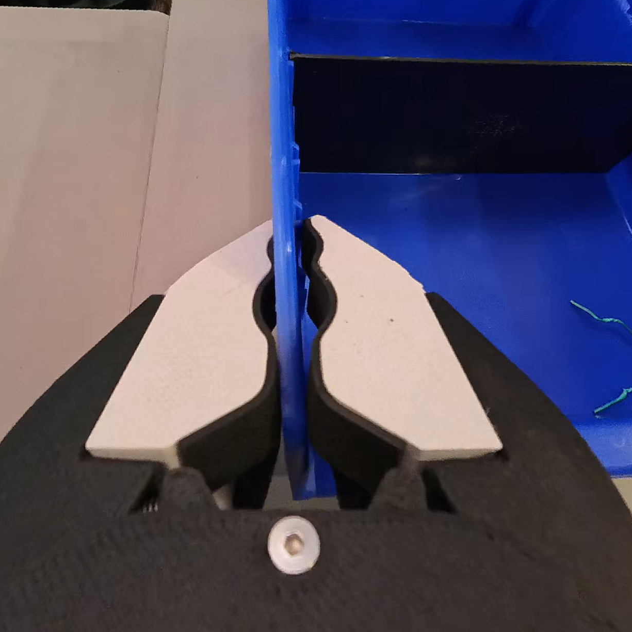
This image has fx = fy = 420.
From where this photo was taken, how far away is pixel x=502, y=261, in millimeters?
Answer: 213 millimeters
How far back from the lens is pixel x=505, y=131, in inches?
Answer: 7.6 inches
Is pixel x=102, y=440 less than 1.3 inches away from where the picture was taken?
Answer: no
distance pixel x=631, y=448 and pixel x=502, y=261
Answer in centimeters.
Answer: 10.3 centimeters
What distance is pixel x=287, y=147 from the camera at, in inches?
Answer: 4.3 inches
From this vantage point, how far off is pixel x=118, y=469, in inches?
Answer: 2.5 inches
